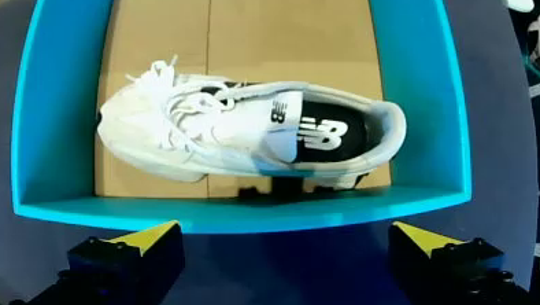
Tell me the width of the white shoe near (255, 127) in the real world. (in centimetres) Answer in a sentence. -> To grasp the white shoe near (255, 127), the gripper must open about 7.3cm.
